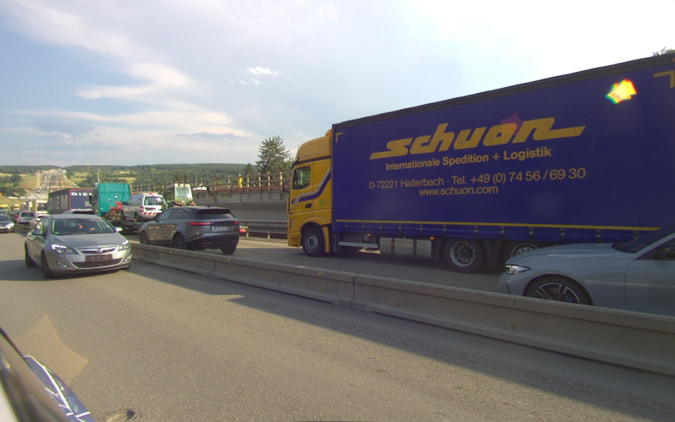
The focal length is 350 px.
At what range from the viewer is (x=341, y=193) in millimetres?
10429

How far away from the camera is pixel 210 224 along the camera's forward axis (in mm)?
10512

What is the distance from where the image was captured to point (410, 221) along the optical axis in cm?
889

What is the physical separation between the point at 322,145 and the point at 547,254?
7.38 metres

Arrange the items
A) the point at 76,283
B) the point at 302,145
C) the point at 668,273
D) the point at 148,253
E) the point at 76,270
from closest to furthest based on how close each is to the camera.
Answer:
the point at 668,273 < the point at 76,283 < the point at 76,270 < the point at 148,253 < the point at 302,145

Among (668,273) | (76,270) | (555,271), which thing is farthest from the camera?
(76,270)

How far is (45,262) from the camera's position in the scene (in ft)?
27.7

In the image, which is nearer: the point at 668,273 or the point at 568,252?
the point at 668,273

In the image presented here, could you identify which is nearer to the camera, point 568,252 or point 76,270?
point 568,252

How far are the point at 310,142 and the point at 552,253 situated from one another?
806cm

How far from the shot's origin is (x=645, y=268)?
372 centimetres

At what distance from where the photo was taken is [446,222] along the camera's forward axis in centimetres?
826

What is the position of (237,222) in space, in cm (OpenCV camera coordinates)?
(-299, 39, 1107)

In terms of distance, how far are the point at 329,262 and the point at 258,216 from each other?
19.5 m

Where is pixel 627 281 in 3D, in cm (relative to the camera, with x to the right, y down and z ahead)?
(320, 76, 379)

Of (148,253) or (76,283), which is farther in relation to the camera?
(148,253)

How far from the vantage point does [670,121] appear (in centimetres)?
576

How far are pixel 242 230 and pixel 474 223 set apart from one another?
693 cm

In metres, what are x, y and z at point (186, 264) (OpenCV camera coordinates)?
(-3.65, 1.34, 8.80)

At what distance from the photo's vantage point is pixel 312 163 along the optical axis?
1128 cm

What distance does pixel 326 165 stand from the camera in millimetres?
10859

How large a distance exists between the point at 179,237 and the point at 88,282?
3.47 meters

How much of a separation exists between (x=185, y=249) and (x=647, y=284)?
10461 mm
